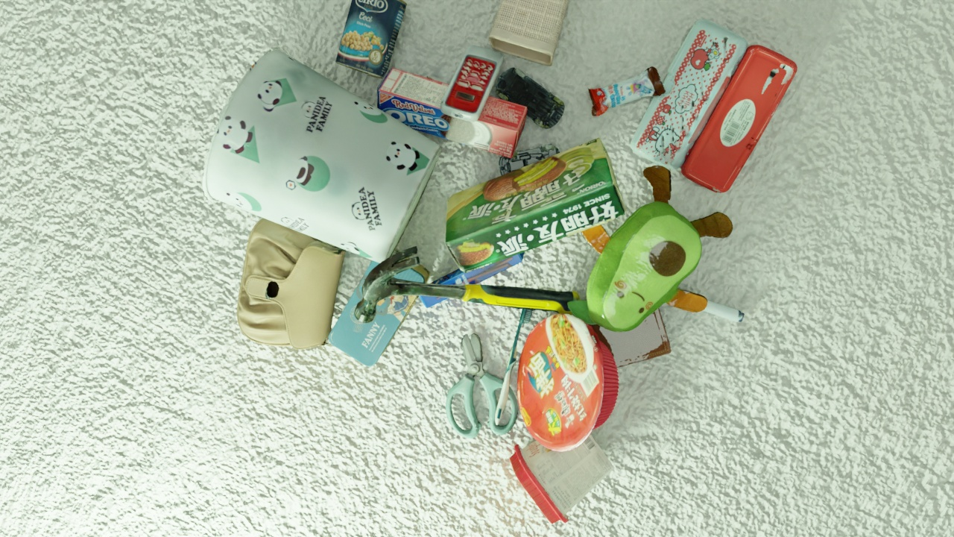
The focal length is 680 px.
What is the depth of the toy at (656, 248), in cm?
95.6
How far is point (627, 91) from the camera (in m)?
0.95
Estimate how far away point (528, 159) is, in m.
0.97
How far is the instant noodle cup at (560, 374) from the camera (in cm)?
98.2
